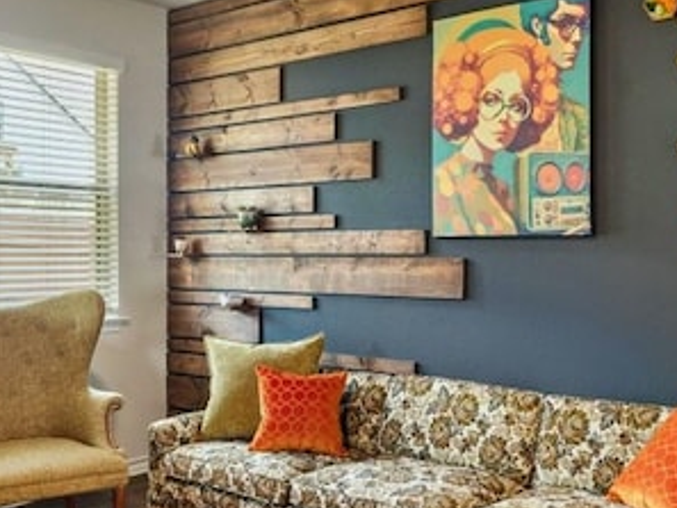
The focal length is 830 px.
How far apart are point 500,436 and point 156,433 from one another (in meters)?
1.58

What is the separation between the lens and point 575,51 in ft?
11.6

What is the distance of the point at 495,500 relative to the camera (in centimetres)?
306

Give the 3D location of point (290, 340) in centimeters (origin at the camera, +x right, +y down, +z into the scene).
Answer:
(-27, 48, 456)

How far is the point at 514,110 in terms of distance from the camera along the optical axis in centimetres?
370

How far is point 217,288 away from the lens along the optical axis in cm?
491

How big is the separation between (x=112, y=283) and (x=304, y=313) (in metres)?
1.21

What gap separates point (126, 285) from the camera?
492 cm

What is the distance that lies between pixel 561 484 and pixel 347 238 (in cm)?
170

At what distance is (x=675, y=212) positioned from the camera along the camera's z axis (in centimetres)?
332

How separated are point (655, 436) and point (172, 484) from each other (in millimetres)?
2079

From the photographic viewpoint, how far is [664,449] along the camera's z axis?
2.85 meters

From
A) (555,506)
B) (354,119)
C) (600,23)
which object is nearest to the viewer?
(555,506)

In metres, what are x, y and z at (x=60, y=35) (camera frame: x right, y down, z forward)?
(-1.53, -1.20, 4.58)

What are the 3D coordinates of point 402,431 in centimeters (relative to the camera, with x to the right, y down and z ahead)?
(29, 80, 367)

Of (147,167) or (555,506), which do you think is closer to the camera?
(555,506)

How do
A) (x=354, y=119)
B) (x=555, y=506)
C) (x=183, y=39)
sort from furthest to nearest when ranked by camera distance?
(x=183, y=39)
(x=354, y=119)
(x=555, y=506)

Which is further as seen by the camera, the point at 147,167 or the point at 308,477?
the point at 147,167

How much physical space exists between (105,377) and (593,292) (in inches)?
110

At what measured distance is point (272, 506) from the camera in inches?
132

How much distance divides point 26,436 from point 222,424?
0.93m

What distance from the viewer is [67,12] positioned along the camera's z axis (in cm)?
461

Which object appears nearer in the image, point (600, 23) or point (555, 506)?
point (555, 506)
